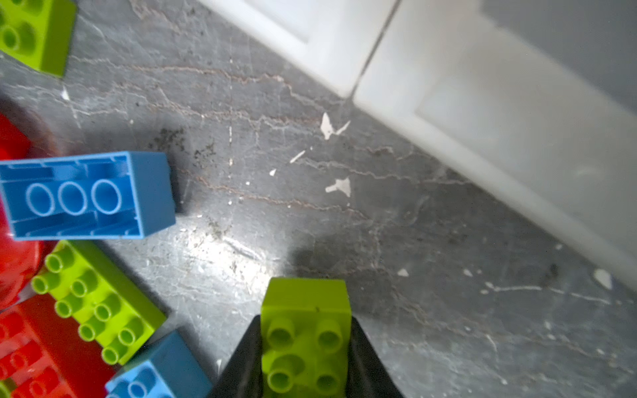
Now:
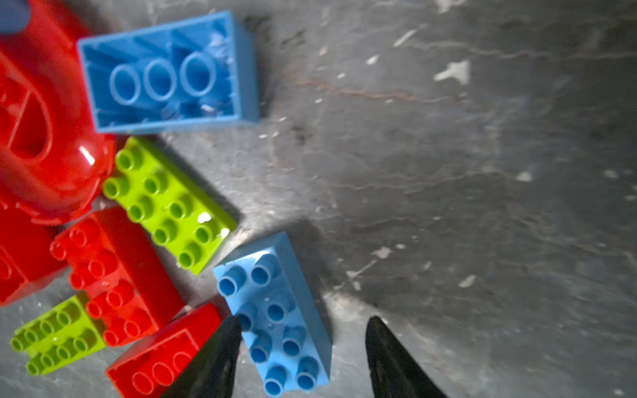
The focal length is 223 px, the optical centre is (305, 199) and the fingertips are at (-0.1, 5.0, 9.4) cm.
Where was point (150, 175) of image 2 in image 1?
[78, 278]
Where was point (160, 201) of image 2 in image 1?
[88, 298]
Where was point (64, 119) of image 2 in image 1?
out of view
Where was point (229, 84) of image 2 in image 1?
[133, 209]
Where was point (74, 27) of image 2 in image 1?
[3, 136]
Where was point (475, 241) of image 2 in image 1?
[371, 325]
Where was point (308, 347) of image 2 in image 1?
out of view
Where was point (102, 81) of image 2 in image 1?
[18, 195]
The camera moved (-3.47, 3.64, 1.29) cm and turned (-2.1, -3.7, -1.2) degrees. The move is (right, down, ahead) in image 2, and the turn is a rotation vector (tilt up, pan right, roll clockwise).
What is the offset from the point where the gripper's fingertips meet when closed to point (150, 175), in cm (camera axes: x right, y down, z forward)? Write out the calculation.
In image 1: (78, 278)
Lens distortion: small, but non-square pixels can throw off triangulation
Depth by eye ≈ 10.5 cm
Right of the camera = (x - centre x) × depth / focal length = (150 - 305) × 10.5 / 223 = -7.3 cm
Down from the camera = (y - centre y) × depth / focal length = (175 - 199) × 10.5 / 223 = -1.1 cm
Offset = (right, down, depth) - fingertips = (-7.3, -1.1, 10.5) - (-0.1, 5.0, 9.4) = (-7.2, -6.1, 1.1) cm
Would closing now pinch that exact spot? no
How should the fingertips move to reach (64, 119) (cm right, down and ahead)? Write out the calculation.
In image 1: out of view, so can't triangulate
Depth by eye ≈ 10.7 cm
Right of the camera ≈ -11.6 cm
Down from the camera ≈ -3.6 cm
Offset = (right, down, depth) - fingertips = (-11.6, -3.6, 10.7) - (-0.1, 5.0, 9.4) = (-11.5, -8.6, 1.3) cm
Would closing now pinch that exact spot? no
